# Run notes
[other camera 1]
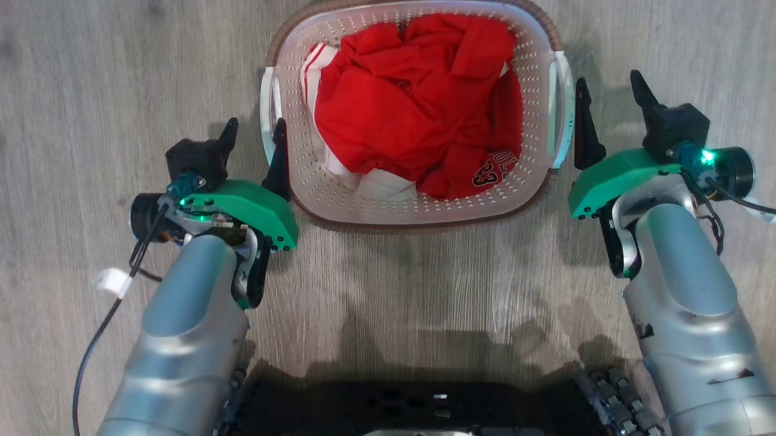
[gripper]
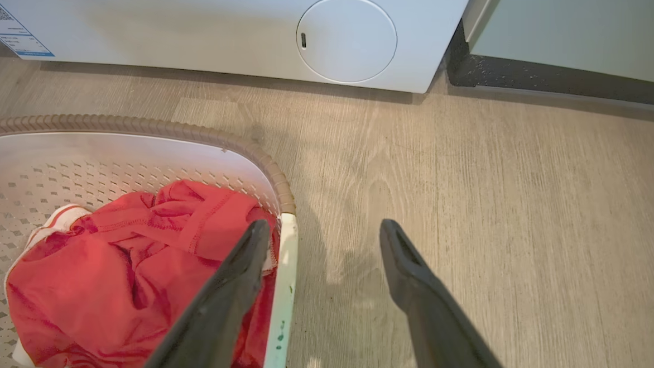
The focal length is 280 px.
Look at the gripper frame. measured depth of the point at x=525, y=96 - 40cm.
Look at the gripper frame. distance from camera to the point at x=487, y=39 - 29cm.
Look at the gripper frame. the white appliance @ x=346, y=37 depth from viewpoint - 29cm.
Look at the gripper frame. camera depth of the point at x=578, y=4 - 24cm.
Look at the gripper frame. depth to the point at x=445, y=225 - 33cm.
